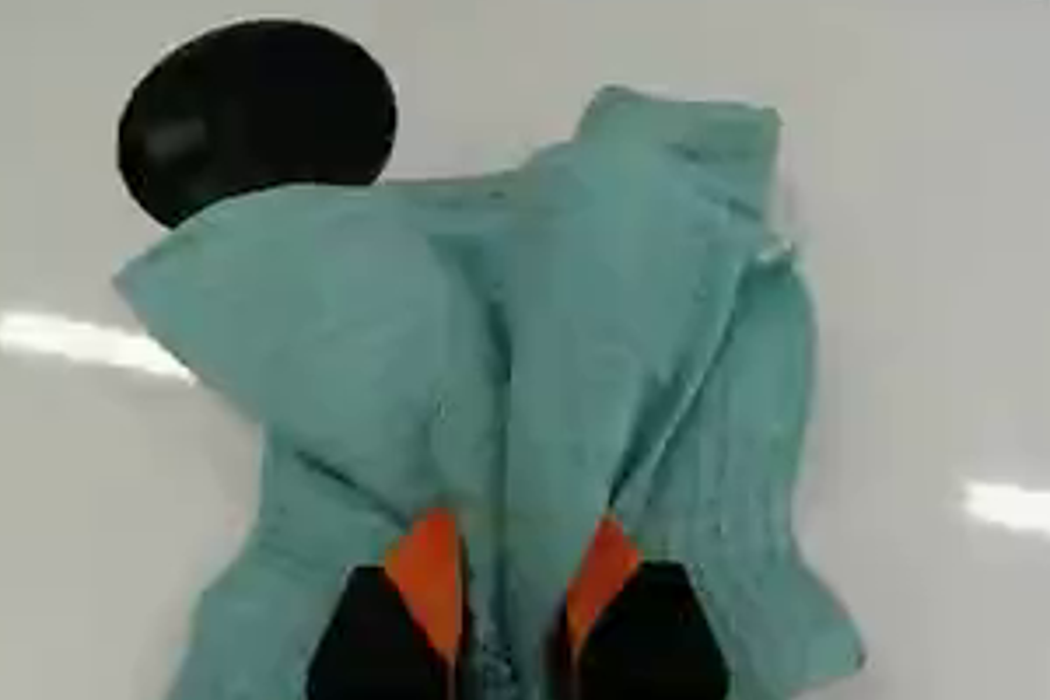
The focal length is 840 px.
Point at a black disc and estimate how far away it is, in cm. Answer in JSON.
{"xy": [250, 117], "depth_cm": 26.7}
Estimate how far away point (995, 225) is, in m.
0.247
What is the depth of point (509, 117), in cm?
26.6
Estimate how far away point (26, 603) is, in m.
0.208
